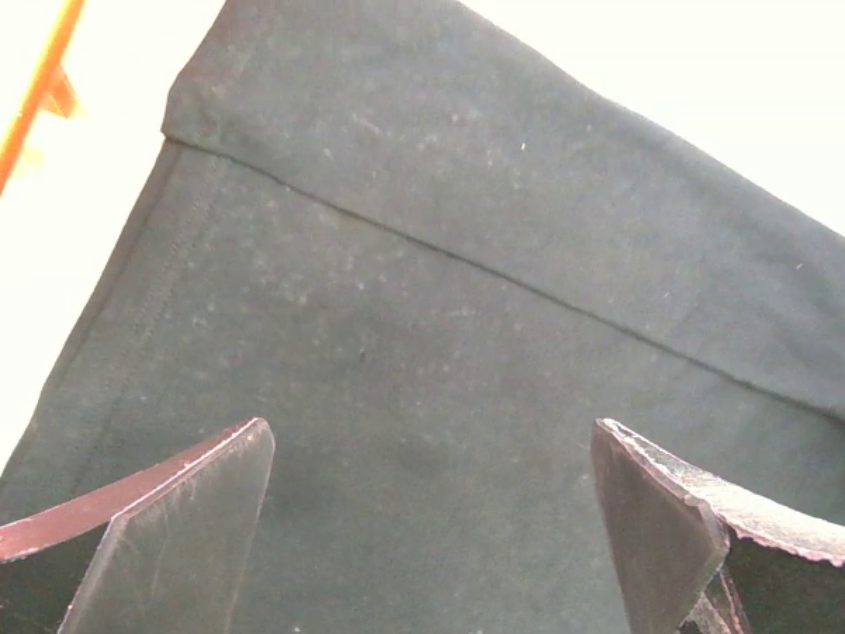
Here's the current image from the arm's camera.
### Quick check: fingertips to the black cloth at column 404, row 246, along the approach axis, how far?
11.6 centimeters

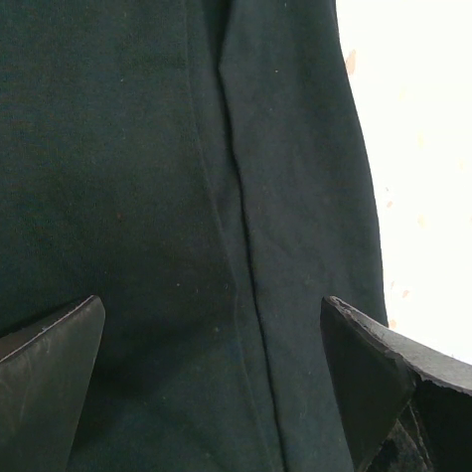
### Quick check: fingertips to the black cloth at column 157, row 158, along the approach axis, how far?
5.0 centimeters

